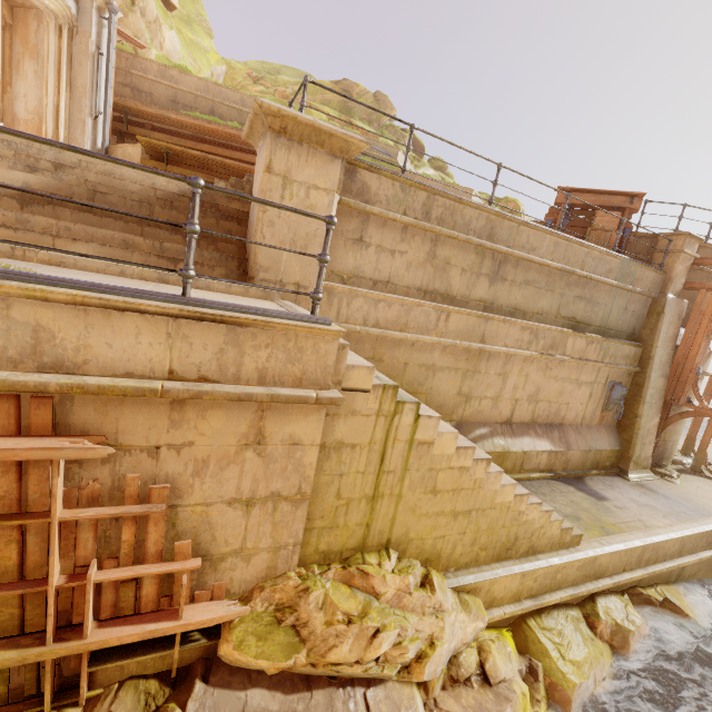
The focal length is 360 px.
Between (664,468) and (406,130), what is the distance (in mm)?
26123

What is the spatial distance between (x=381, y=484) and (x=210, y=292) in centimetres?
342

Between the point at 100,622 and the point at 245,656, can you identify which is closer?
the point at 100,622

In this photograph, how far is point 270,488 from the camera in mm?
3715

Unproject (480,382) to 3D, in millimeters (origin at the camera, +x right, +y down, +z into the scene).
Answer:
(2839, 598, 8148)

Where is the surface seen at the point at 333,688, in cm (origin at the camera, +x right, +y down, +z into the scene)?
(-25, 365, 391)

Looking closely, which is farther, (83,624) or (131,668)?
(131,668)

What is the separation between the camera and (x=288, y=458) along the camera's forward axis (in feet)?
12.2

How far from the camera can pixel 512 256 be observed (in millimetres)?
7828

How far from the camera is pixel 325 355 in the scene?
141 inches

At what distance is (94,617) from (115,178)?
616 centimetres

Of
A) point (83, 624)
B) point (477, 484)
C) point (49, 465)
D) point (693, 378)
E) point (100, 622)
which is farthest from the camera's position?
point (693, 378)

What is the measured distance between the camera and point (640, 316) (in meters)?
10.2

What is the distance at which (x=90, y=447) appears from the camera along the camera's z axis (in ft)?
9.07

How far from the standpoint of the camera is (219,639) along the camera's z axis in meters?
3.73

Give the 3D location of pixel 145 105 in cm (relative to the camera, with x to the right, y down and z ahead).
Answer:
(-707, -842, 1195)

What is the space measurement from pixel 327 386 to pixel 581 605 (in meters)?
6.91

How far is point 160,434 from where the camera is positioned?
3.16m

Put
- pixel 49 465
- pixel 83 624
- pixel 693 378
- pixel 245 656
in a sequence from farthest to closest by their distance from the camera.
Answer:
pixel 693 378 > pixel 245 656 > pixel 83 624 > pixel 49 465

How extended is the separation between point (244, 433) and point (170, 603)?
190 cm

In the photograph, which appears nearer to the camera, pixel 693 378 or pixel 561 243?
pixel 561 243

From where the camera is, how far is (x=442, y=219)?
22.9ft

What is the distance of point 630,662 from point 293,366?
816 cm
